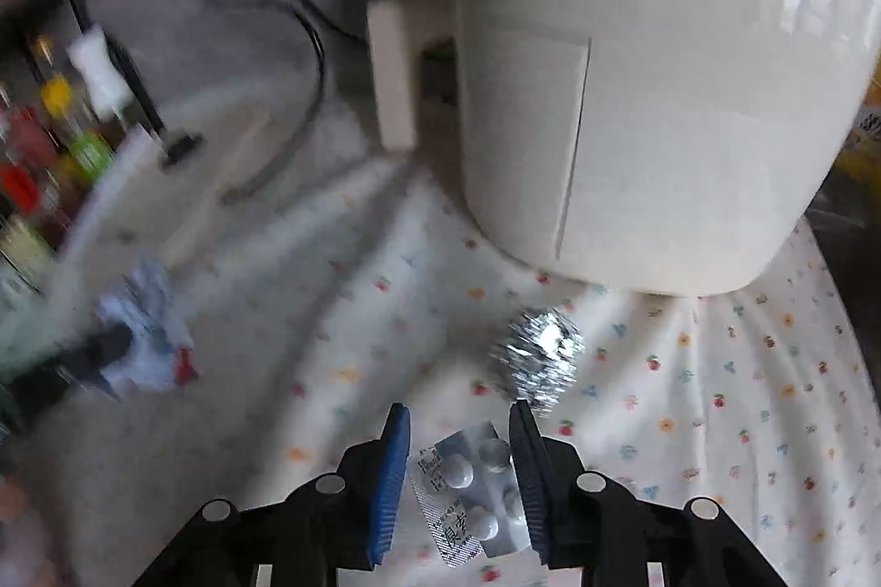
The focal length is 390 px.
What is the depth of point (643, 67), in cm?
9.7
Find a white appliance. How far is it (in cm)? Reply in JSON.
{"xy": [669, 52], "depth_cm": 8.9}
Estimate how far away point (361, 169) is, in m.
0.269
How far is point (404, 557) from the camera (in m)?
0.143
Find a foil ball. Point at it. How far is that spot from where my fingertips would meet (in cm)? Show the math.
Where the fingertips would meet: at (459, 418), depth ≈ 12.9 cm
Foil ball: at (539, 350), depth ≈ 14.8 cm
Ahead = object depth - fingertip depth = 14.8 - 12.9 = 1.9 cm
Right of the fingertips ≈ 3.1 cm
Down from the fingertips ≈ -2.1 cm
Straight-line distance = √(ahead² + right² + down²) = √(1.9² + 3.1² + (-2.1)²) = 4.2 cm
